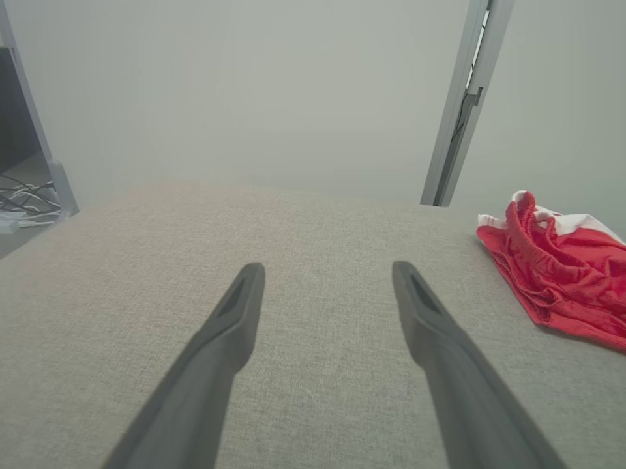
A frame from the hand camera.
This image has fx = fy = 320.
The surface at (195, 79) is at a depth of 70.9 centimetres.
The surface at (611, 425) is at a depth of 17.1 centimetres.
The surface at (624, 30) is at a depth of 51.7 centimetres.
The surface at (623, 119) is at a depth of 58.2 centimetres.
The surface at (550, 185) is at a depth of 67.3 centimetres.
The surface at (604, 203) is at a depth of 66.6 centimetres.
